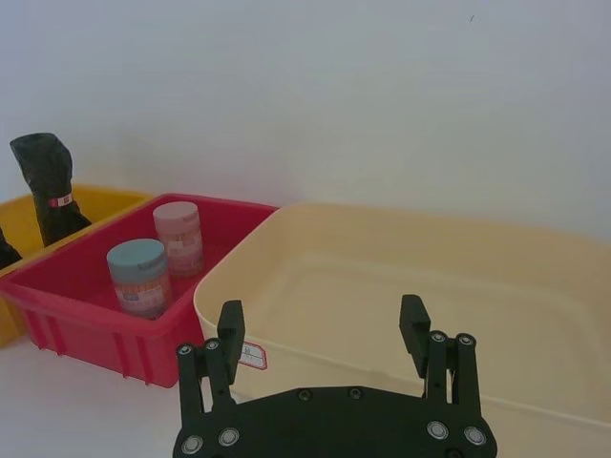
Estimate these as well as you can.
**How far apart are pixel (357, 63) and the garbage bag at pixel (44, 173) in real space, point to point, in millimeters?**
361 millimeters

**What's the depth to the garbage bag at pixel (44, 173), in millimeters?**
409 millimeters

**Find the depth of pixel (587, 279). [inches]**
15.3 inches

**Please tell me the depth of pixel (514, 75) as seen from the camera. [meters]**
0.351 meters

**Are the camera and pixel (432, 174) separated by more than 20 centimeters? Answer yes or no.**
yes

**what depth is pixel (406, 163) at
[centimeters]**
42.5 centimeters

